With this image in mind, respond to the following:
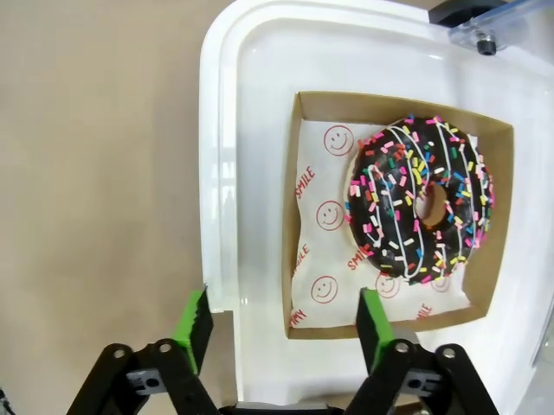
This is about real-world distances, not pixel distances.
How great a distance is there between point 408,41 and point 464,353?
16.3 cm

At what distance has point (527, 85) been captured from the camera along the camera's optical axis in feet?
0.556

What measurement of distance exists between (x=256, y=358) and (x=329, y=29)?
0.203 m

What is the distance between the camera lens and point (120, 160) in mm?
173

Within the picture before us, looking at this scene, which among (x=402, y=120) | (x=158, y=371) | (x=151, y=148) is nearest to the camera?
(x=158, y=371)

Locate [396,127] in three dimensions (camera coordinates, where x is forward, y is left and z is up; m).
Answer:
(0.149, -0.061, 0.044)

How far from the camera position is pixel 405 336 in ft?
0.337

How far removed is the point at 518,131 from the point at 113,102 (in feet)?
0.935

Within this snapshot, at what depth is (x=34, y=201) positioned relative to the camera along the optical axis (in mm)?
173

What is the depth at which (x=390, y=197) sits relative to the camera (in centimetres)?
14.6

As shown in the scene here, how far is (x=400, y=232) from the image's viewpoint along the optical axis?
0.148 metres

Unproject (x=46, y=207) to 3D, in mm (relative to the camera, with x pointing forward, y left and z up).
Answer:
(174, 158, 5)

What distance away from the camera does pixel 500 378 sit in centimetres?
23.0

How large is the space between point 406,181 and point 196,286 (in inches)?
5.42

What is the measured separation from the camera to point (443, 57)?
0.539 ft

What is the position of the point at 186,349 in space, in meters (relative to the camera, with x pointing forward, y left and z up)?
(0.101, 0.032, -0.048)

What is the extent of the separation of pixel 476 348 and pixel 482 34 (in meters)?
0.241

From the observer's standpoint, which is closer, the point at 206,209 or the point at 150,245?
the point at 206,209

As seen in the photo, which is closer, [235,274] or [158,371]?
[158,371]

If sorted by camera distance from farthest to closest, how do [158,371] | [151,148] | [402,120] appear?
[151,148]
[402,120]
[158,371]

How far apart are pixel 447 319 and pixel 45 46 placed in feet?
1.082

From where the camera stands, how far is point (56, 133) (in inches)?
6.54
